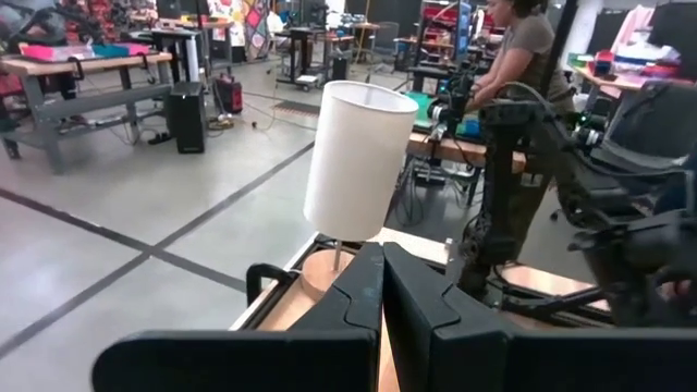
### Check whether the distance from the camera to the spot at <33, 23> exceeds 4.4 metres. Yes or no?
no

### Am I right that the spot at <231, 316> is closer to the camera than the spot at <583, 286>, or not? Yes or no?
no

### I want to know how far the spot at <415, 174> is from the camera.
roughly 2.87 metres

